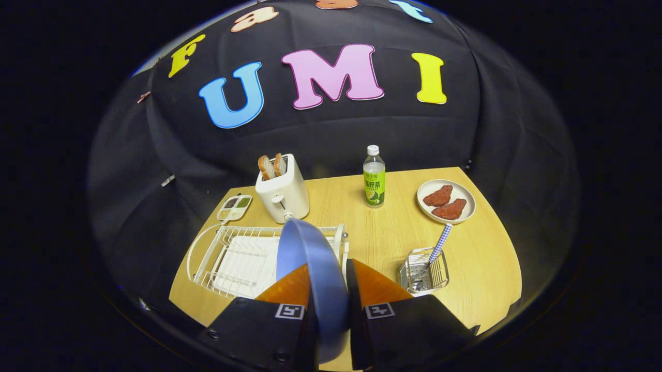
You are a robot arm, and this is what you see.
**what depth is the white dish rack at
Answer in centimetres. Tell me briefly.**
Depth: 42.4 cm.

**Is the spot at (272, 197) or the spot at (324, 176) the nearer one? Tell me briefly.**
the spot at (272, 197)

**What is the depth value of the spot at (379, 184)? Answer in centimetres. Answer in a sentence.**
The spot at (379, 184) sits about 44.5 cm away.

